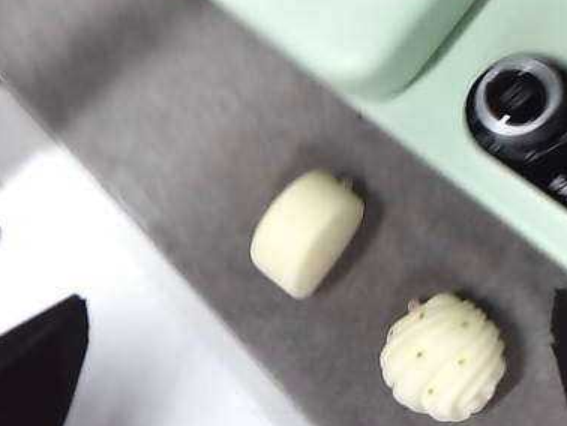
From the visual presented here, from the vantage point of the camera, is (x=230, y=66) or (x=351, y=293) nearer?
(x=351, y=293)

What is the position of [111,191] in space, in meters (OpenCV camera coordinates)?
(-0.113, -0.015, 0.454)

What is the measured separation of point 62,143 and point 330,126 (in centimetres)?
20.6

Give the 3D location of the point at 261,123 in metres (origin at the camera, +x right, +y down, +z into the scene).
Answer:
(-0.013, -0.054, 0.410)

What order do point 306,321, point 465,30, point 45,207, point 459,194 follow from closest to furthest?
point 465,30, point 459,194, point 306,321, point 45,207

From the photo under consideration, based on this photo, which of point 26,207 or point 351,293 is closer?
point 351,293

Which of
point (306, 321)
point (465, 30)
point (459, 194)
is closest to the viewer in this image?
point (465, 30)

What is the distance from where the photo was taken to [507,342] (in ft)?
1.067

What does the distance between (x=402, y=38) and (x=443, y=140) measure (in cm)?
4.9

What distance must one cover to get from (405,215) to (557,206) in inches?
3.93

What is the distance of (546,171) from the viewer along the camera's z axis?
27.3 cm

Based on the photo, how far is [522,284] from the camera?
1.069 feet

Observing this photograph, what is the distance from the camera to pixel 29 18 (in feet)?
1.720

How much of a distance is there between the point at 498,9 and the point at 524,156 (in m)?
0.071

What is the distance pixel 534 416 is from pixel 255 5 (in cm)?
23.2

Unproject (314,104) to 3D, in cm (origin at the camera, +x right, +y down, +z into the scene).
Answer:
(1.8, -6.4, 39.6)

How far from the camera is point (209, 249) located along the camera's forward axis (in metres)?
0.411

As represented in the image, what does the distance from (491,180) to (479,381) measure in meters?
0.091

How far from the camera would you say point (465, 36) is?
11.85 inches

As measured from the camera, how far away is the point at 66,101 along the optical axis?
48.8 cm

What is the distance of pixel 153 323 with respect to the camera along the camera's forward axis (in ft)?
1.378

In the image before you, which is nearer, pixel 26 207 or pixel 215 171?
pixel 215 171

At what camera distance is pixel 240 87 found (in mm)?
422
